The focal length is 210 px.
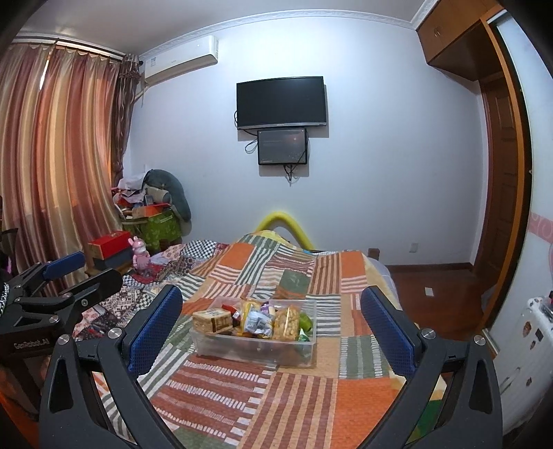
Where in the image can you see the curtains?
(58, 138)

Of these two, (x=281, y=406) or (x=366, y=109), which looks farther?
(x=366, y=109)

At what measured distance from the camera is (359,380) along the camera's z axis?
0.295 meters

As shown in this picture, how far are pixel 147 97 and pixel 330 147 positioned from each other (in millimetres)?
2005

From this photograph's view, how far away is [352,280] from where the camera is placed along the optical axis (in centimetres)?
75.2

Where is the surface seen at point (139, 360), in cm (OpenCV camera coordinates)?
(-5.5, 5.5, 6.5)

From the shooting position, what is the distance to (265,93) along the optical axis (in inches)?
58.44

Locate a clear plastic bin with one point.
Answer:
(304, 349)

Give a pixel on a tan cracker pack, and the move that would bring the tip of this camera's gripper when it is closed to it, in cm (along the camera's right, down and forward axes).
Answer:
(212, 321), offset (-11.3, 14.3, 25.1)

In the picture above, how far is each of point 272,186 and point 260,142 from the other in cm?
38.3

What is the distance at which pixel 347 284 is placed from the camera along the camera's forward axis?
2.424ft

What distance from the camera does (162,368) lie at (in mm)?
348

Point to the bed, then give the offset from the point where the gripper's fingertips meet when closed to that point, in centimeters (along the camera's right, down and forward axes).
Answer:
[293,397], offset (4.0, 24.9, 14.9)

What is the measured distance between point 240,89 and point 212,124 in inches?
16.07

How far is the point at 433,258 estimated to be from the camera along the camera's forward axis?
5.415 ft

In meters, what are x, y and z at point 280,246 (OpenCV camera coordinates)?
(0.054, 0.085, 1.075)

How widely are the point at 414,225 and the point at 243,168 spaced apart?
161.3 centimetres

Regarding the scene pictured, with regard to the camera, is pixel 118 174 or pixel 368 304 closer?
pixel 368 304

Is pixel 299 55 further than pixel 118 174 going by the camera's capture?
No

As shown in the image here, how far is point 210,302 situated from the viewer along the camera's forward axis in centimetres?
65.7

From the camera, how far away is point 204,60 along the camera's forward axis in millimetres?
1464

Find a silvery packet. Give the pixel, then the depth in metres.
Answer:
(257, 321), 0.385 metres
